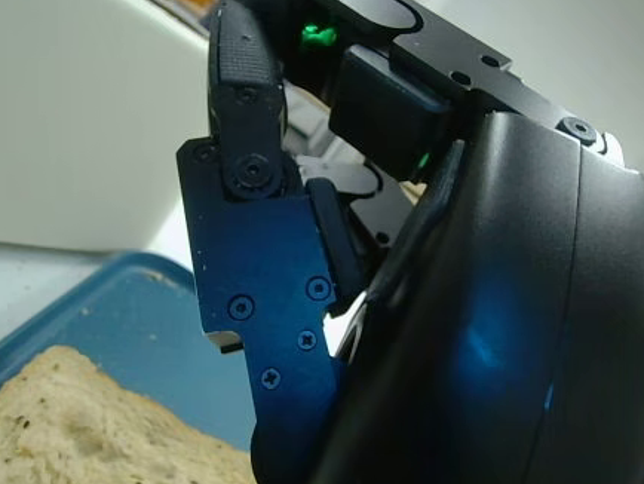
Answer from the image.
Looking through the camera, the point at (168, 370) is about 26 cm away.
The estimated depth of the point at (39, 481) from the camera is 17 cm.
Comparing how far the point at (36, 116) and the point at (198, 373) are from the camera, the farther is the point at (198, 373).
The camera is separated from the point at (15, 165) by 24 cm.
